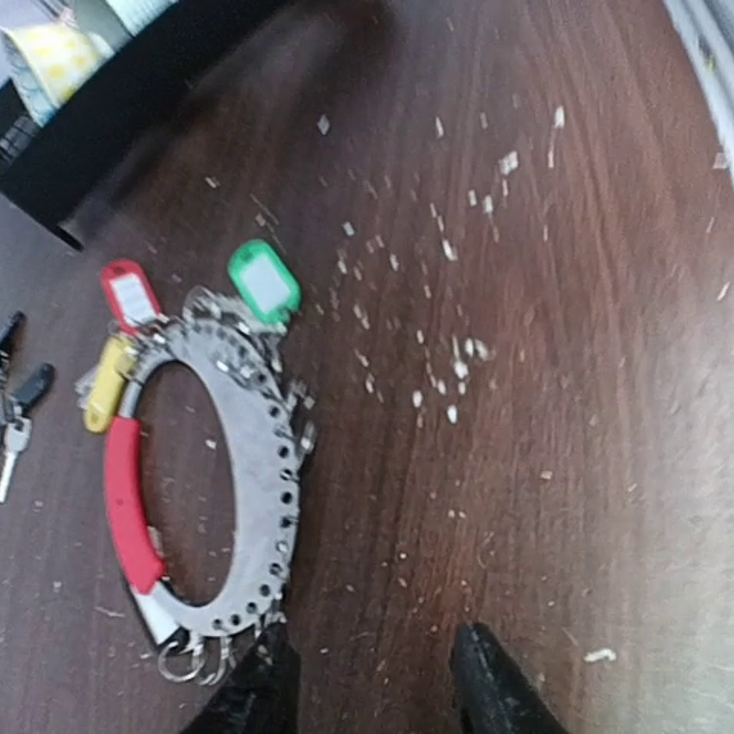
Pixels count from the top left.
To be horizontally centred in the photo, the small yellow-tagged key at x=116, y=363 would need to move right.
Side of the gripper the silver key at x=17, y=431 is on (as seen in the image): left
